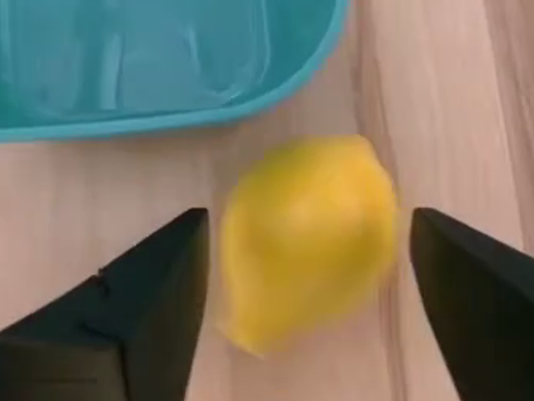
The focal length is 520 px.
Input: distance camera the yellow lemon
Give it in inches.
Output: About 4.4 inches
Input: How wide do my fingers need to spread to hold the yellow lemon (inches)?
Output: About 1.6 inches
